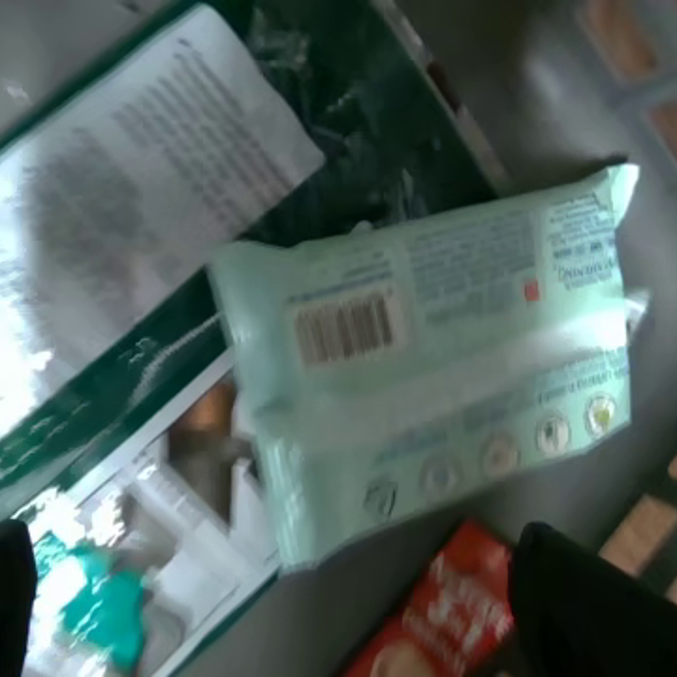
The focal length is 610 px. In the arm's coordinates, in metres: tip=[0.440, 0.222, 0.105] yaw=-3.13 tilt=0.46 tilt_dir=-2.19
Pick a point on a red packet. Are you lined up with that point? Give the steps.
Red packet: pixel (440, 636)
Spot straight below the gripper: (192, 447)
Gap right in the picture ≈ 0.078 m
Gap up in the picture ≈ -0.066 m
Picture right, in the arm's axes = (cos(yaw), sin(yaw)) = (cos(-3.13), sin(-3.13)) = (-1.000, -0.012)
Picture up, in the arm's axes = (-sin(yaw), cos(yaw)) = (0.012, -1.000)
Move = gap right × picture right + gap up × picture up = 0.078 × (-1.000, -0.012) + (-0.066) × (0.012, -1.000) = (-0.079, 0.065) m
New position = tip + move = (0.440, 0.222) + (-0.079, 0.065) = (0.361, 0.287) m
Length of the move = √((-0.079)² + 0.065²) = 0.102 m
Lined up (within 0.02 m)? 0.102 ≥ 0.02, so no
